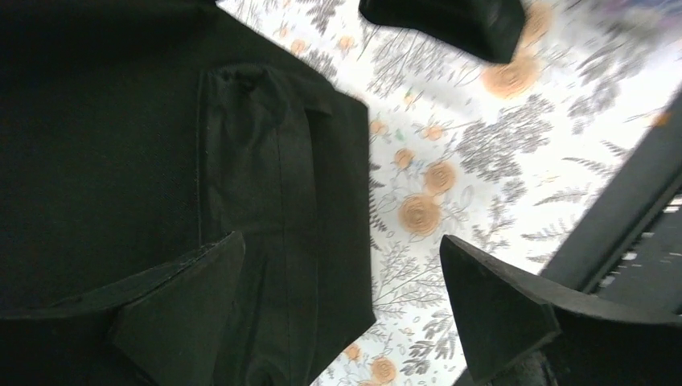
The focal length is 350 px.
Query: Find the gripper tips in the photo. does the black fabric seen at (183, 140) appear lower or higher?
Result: Higher.
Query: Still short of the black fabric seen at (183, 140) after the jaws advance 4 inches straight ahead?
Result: No.
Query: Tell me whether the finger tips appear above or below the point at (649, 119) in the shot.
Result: Below.
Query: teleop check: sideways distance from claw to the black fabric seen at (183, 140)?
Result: Left 3.5 inches.
